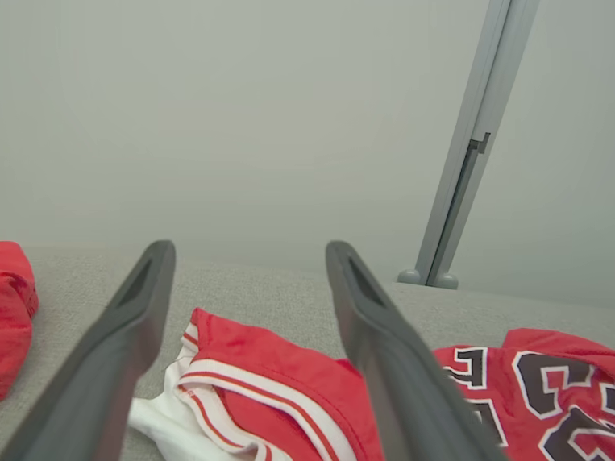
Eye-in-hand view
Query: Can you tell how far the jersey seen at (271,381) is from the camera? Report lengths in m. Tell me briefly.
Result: Around 0.254m.
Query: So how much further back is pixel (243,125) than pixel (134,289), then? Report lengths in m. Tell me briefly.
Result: Roughly 0.566m.
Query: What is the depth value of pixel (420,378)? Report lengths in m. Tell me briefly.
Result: Estimated at 0.070m.
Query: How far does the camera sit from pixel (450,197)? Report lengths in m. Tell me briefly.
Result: Pixel (450,197) sits about 0.713m away.
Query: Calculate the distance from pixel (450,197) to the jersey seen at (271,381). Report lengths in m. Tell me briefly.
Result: Straight line: 0.555m.
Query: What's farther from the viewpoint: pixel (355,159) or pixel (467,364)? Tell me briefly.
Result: Pixel (355,159) is more distant.
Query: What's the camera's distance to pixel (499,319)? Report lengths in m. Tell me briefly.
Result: I'd say 0.410m.
